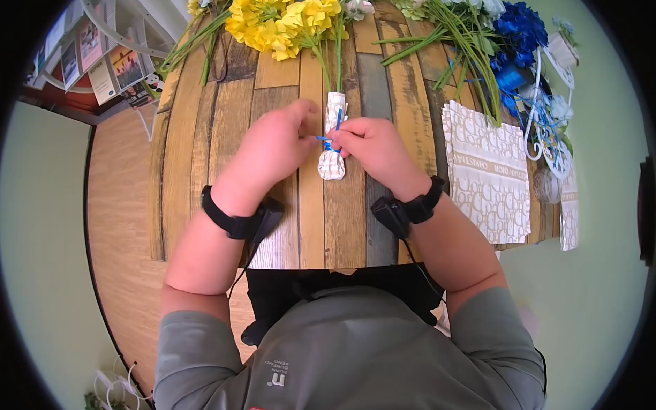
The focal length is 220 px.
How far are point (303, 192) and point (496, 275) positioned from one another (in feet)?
1.174

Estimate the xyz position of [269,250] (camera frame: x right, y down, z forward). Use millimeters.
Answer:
(-97, 76, 345)

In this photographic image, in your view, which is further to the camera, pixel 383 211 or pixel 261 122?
pixel 383 211

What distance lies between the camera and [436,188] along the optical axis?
27.6 cm

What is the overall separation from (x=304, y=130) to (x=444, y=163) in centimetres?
26.1

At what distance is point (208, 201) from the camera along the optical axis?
257mm

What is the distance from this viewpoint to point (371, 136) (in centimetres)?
26.8

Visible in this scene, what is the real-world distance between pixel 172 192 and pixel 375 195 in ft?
1.246

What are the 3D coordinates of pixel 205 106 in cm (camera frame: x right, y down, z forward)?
(-24.2, -19.8, 34.2)

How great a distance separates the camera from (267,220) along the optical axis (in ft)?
0.952

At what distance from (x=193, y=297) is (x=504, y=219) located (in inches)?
23.64

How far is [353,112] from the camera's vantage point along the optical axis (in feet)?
1.156

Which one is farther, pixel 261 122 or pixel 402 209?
pixel 402 209

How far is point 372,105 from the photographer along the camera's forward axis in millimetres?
355

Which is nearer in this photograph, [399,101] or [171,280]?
[171,280]

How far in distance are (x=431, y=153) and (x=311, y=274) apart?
36.6 centimetres

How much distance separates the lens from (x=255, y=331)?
46.5cm

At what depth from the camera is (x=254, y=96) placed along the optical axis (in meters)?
0.348

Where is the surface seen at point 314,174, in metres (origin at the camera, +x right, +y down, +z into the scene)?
(-0.022, -0.049, 0.348)

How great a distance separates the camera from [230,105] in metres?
0.346

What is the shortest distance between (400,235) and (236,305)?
1117mm
